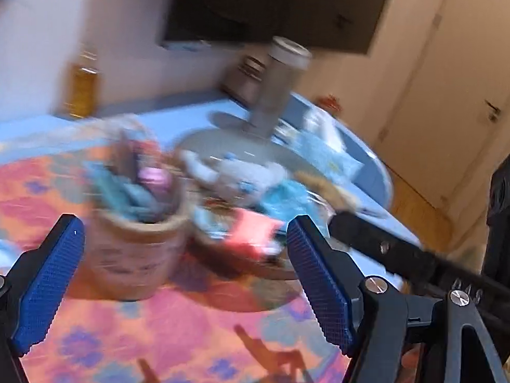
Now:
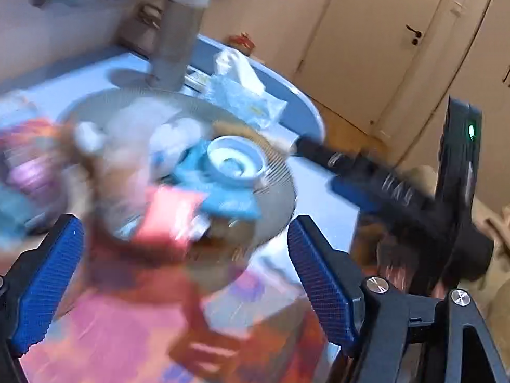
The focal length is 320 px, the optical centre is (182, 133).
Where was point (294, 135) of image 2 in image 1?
[363, 194]
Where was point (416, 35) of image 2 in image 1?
[494, 111]
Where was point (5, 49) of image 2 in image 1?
[123, 75]
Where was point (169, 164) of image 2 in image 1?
[257, 194]
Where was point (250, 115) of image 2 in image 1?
[328, 169]
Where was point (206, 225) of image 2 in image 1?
[279, 248]
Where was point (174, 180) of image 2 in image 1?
[260, 209]
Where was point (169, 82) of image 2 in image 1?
[263, 130]
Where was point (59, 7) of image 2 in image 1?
[178, 48]
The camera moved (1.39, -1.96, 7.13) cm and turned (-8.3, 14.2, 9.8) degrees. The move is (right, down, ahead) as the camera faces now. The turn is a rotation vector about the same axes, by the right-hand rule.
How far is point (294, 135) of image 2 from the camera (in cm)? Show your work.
Same point in image 1: (363, 194)
Lens distortion: too large to triangulate
Depth by eye ≈ 58.3 cm
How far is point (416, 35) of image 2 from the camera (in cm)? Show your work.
Same point in image 1: (494, 111)
Lens distortion: too large to triangulate
Depth by eye ≈ 193.3 cm
